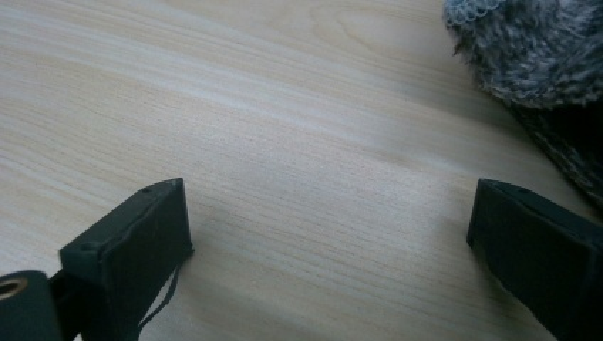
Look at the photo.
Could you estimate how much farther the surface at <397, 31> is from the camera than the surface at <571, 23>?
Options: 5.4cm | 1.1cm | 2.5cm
5.4cm
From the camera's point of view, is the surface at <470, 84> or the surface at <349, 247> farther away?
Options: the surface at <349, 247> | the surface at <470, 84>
the surface at <470, 84>
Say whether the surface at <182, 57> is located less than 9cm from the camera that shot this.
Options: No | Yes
No
